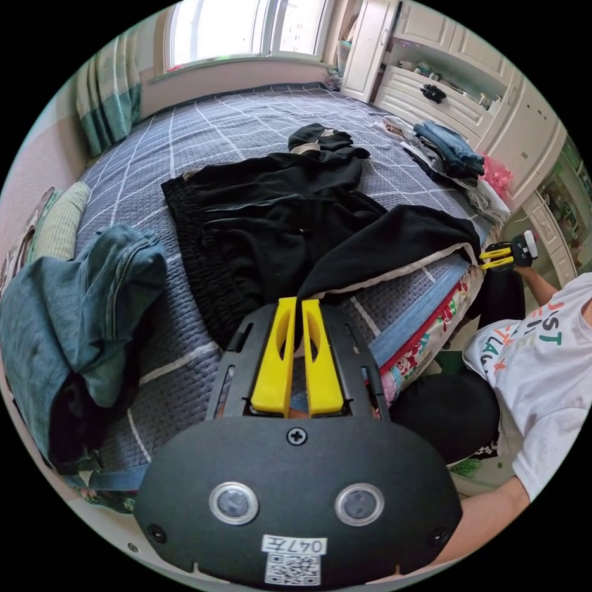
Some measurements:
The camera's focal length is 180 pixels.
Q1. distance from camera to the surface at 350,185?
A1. About 36.1 cm.

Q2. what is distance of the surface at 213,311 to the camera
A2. About 21.1 cm.

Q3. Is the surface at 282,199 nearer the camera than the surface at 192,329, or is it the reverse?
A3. The surface at 192,329.

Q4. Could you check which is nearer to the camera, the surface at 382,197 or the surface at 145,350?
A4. The surface at 145,350.

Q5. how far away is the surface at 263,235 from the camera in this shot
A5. About 27.3 cm.

